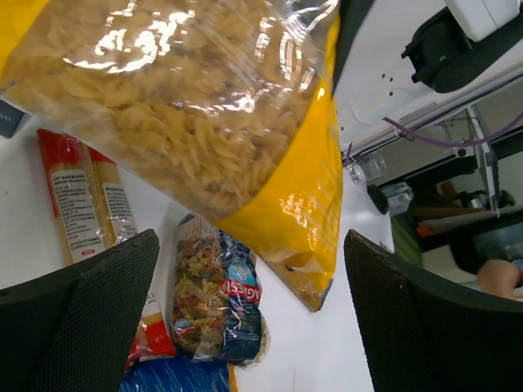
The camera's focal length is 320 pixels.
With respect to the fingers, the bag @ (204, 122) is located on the left.
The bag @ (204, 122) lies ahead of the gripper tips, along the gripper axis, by 3.4 centimetres.
